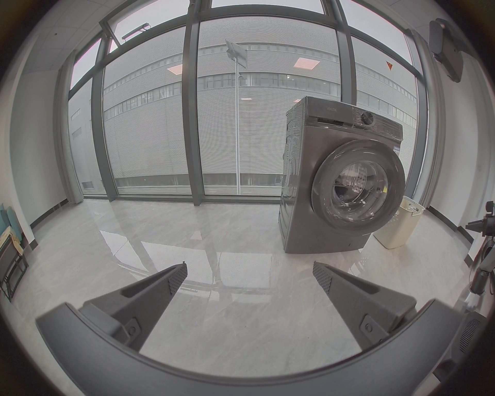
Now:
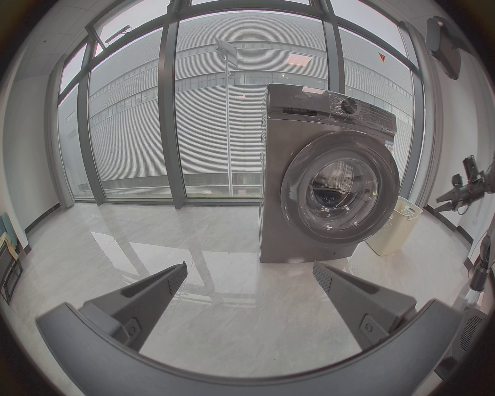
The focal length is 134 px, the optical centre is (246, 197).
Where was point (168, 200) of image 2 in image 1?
[186, 196]
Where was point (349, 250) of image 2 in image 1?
[362, 241]
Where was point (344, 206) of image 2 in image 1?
[361, 201]
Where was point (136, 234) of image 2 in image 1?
[157, 229]
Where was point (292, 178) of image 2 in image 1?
[322, 176]
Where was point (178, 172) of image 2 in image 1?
[198, 170]
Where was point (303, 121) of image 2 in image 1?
[332, 130]
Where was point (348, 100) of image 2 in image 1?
[366, 114]
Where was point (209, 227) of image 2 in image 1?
[231, 222]
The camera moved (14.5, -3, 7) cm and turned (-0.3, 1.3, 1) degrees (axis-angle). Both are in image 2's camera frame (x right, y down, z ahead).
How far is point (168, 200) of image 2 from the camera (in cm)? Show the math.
Same point in image 1: (186, 196)
Lens distortion: too large to triangulate
Depth by eye ≈ 135.2 cm
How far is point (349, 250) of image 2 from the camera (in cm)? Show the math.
Same point in image 1: (362, 241)
Lens distortion: too large to triangulate
Depth by eye ≈ 64.2 cm
